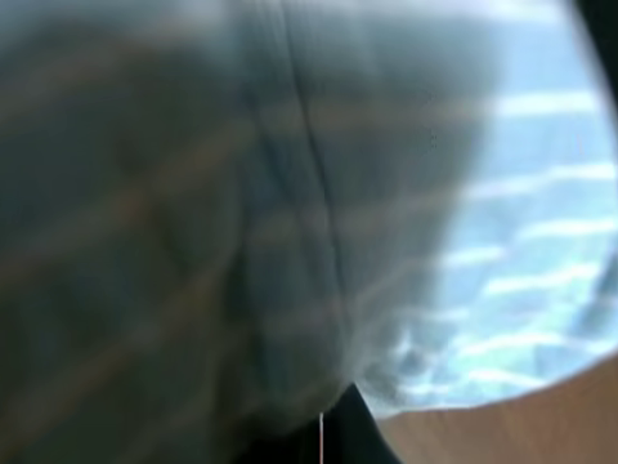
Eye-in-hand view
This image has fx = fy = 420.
What's the distance to point (x=567, y=397) from the camera position? In cm, please. Answer: ~24.0 cm
closest to cam between point (x=610, y=380) and point (x=474, y=420)? Answer: Point (x=474, y=420)
distance camera point (x=442, y=420)
In cm, please. Answer: ~19.8 cm
